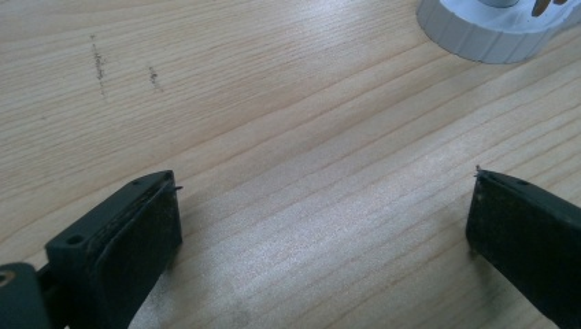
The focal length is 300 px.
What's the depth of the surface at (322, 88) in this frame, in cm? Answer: ~12.2 centimetres.
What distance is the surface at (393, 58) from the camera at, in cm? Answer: ~12.9 centimetres.
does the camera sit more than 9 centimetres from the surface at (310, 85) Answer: Yes.
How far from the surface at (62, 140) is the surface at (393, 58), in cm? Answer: ~13.8 centimetres.
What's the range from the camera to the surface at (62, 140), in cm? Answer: ~11.2 centimetres.
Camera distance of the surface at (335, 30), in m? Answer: ~0.137 metres.
